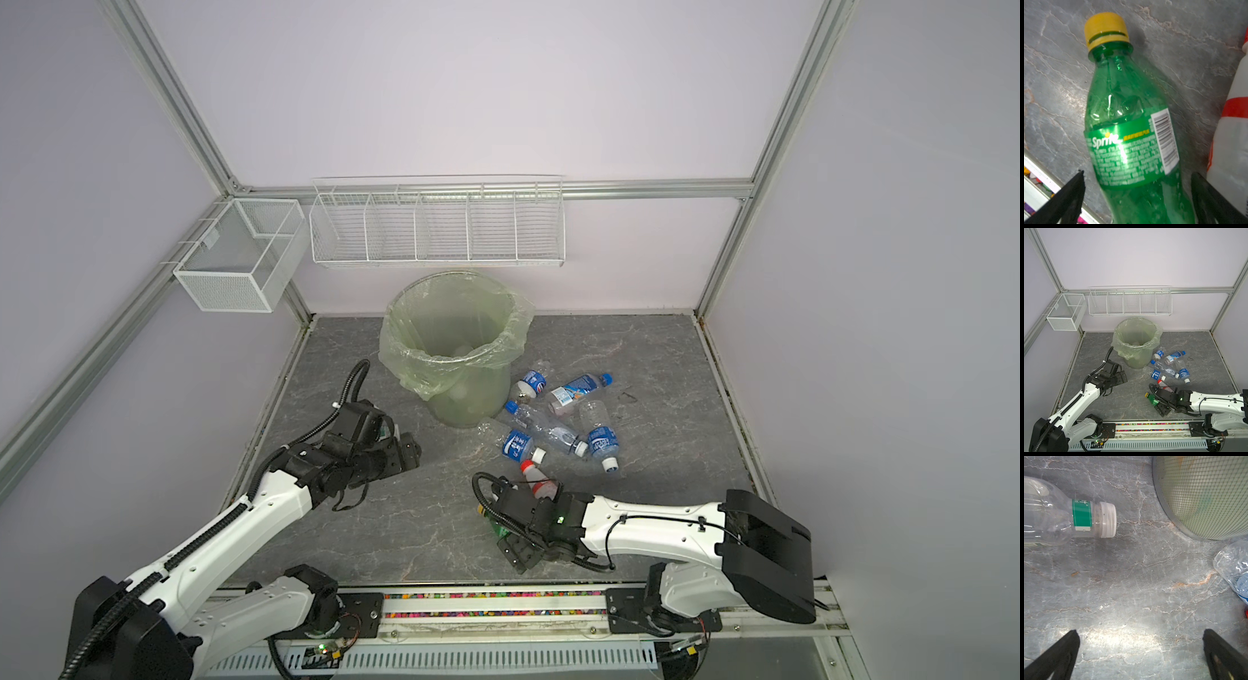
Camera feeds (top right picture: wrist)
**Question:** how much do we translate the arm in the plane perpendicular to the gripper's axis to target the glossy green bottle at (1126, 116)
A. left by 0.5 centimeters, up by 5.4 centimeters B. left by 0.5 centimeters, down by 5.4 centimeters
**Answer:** A

